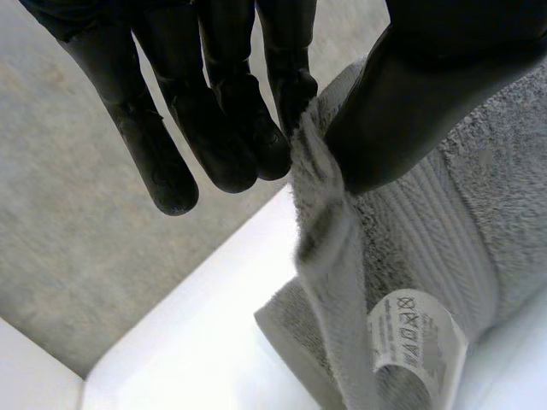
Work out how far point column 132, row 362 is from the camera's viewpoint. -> 19.7 in
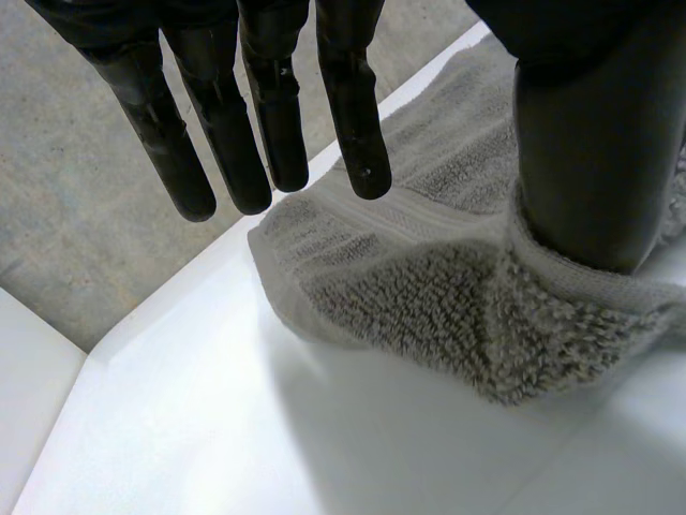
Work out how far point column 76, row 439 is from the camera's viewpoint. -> 12.7 in
